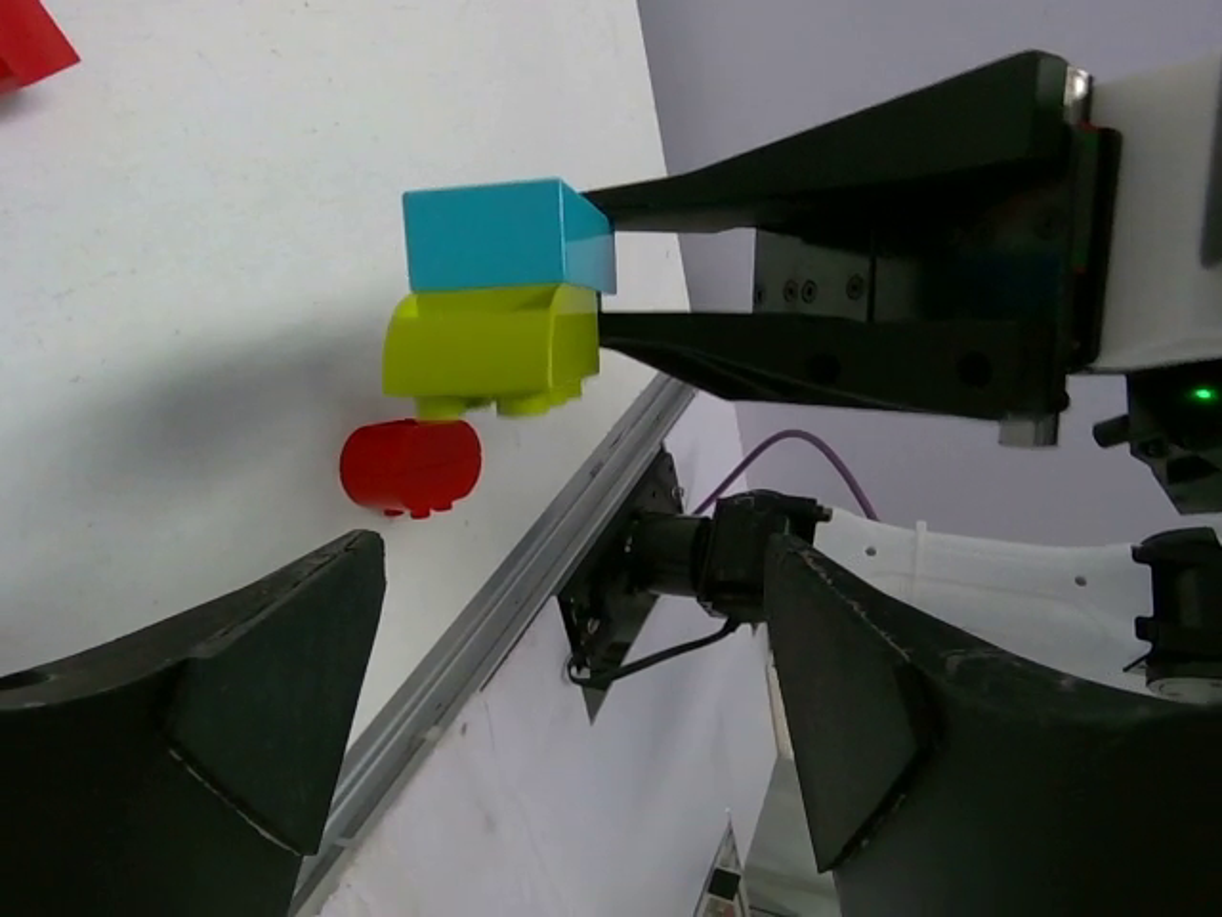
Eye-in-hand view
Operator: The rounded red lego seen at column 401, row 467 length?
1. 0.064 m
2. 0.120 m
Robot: 1
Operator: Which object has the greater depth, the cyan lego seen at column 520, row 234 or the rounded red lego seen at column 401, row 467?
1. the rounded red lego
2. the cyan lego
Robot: 1
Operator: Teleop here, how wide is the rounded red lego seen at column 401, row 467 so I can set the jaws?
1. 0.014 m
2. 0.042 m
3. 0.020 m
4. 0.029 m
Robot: 2
